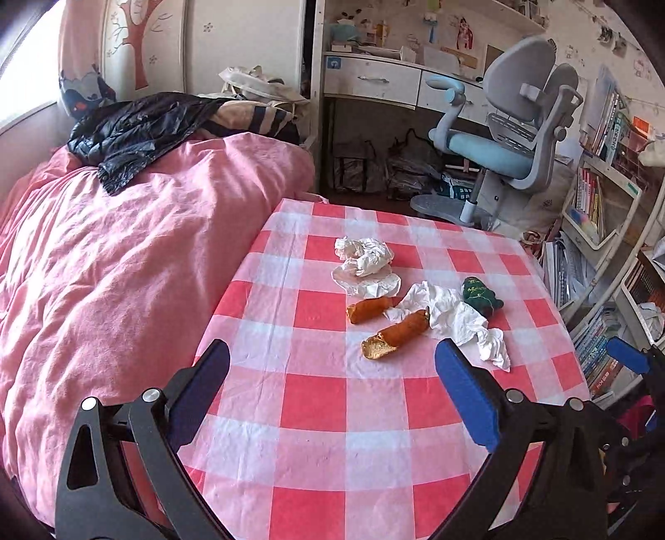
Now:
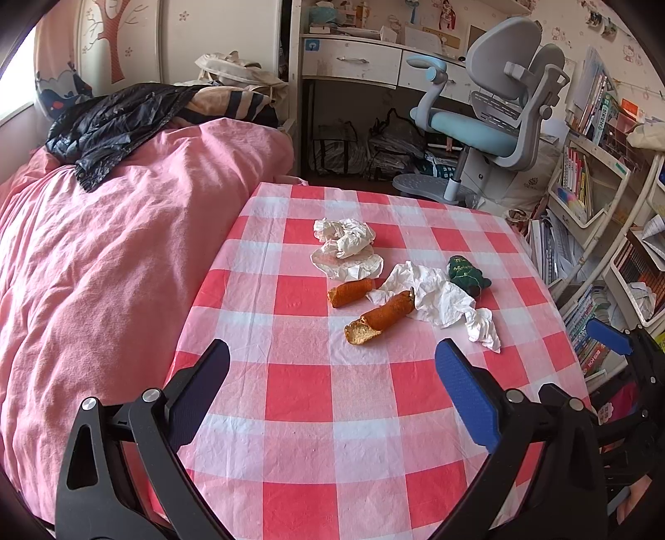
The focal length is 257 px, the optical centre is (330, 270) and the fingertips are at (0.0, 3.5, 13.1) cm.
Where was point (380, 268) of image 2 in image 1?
[397, 287]
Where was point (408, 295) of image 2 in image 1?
[424, 314]
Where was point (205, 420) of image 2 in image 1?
[218, 424]
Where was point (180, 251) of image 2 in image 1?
[203, 261]
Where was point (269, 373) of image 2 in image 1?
[287, 383]
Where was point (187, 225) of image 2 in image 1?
[210, 235]
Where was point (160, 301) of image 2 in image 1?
[182, 307]
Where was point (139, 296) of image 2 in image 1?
[161, 301]
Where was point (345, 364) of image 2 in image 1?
[360, 378]
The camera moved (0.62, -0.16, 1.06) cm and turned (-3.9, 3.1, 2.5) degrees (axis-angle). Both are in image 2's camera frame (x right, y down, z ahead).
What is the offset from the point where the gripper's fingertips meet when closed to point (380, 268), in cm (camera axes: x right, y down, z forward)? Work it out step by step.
In image 1: (397, 287)
Lens distortion: small
With the camera's turn undone = (397, 287) rotated by (3.9, -3.1, -2.5) degrees = (383, 267)
Parallax in x = 383 - 380 = 3 px, too small to triangulate
Depth ≈ 29.7 cm
Right of the camera = (x - centre x) * depth / focal length = (380 - 330) * 29.7 / 257 = 5.8 cm
Down from the camera = (y - centre y) * depth / focal length = (268 - 270) * 29.7 / 257 = -0.2 cm
Offset = (right, down, depth) - fingertips = (5.8, -0.2, 29.7) - (0.0, 3.5, 13.1) = (5.8, -3.7, 16.6) cm
Between the fingers? no
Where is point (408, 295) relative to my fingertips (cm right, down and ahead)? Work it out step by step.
In image 1: (424, 314)
Lens distortion: small
With the camera's turn undone = (424, 314) rotated by (3.9, -3.1, -2.5) degrees = (409, 292)
Parallax in y = 292 - 295 = -3 px, too small to triangulate
Depth ≈ 26.6 cm
Right of the camera ≈ 8.4 cm
Down from the camera ≈ 2.8 cm
Offset = (right, down, depth) - fingertips = (8.4, 2.8, 26.6) - (0.0, 3.5, 13.1) = (8.4, -0.7, 13.5) cm
Between the fingers? no
